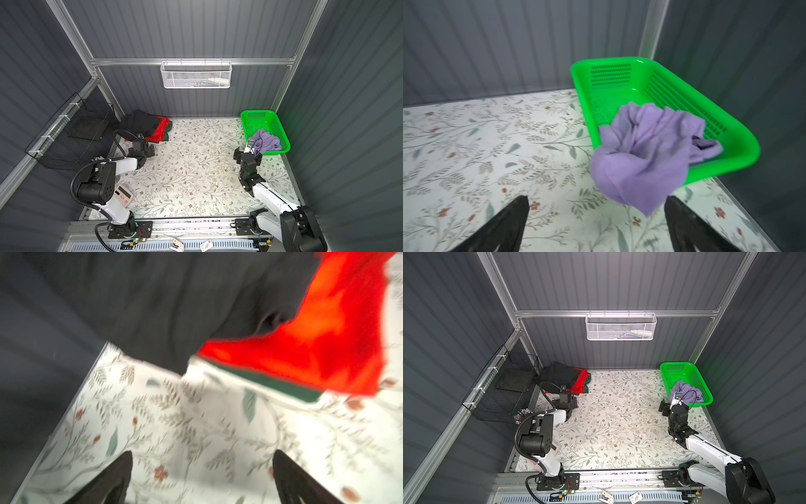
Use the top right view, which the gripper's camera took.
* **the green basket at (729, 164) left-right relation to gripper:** Right
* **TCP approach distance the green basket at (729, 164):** 8.5 cm
